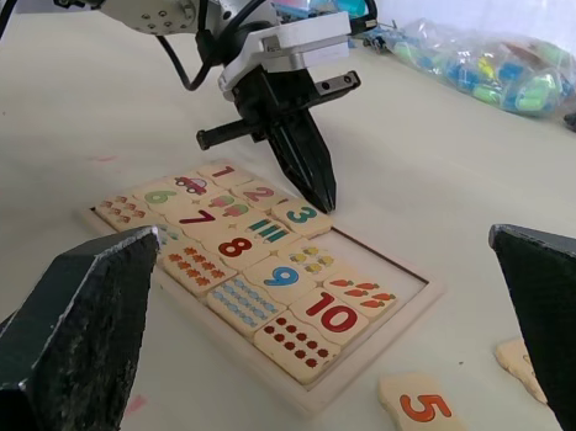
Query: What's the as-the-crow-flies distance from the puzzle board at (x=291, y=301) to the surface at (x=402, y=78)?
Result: approximately 0.521 m
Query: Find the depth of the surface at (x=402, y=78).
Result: approximately 0.687 m
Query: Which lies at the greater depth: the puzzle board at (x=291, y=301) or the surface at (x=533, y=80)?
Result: the surface at (x=533, y=80)
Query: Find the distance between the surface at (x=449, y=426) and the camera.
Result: approximately 0.202 m
